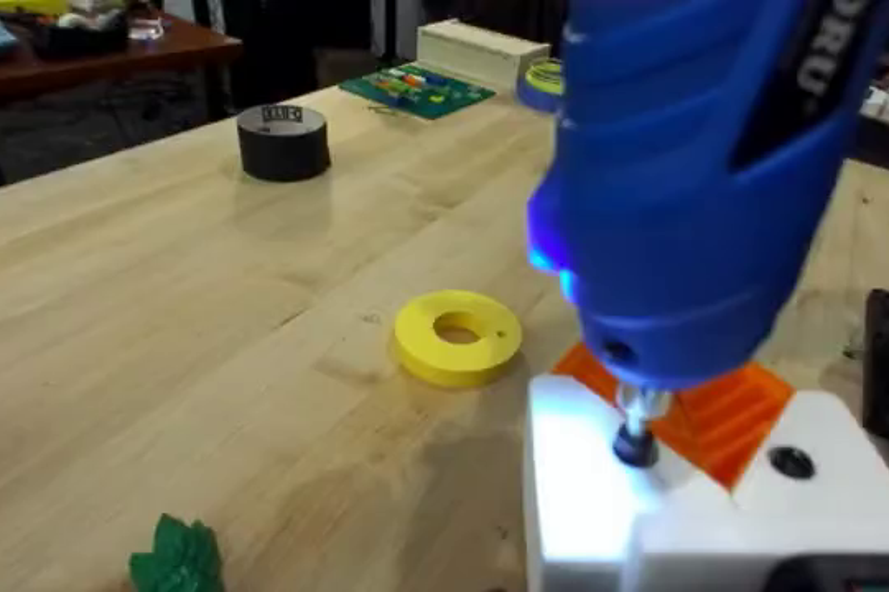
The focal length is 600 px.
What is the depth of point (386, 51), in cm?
274.7
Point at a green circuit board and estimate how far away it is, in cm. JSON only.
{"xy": [412, 87], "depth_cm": 86.2}
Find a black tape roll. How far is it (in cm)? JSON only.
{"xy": [285, 140], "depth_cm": 57.0}
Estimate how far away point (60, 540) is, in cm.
28.2
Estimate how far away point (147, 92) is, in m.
3.08
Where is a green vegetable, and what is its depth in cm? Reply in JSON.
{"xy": [176, 556], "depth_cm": 25.8}
